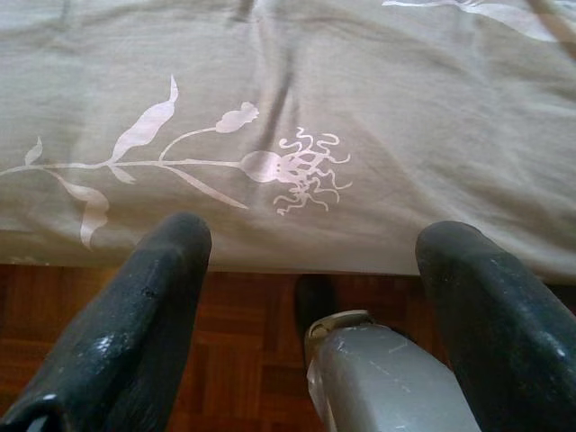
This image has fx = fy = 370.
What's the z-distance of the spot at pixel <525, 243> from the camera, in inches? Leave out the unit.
9.3
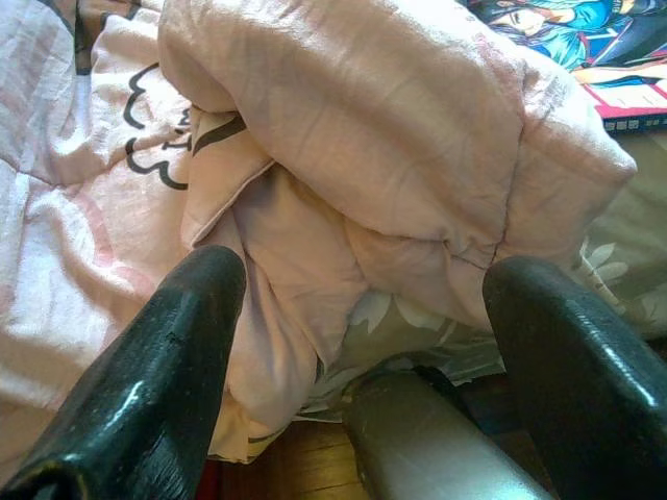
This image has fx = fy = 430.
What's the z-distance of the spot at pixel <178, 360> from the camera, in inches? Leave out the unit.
2.4
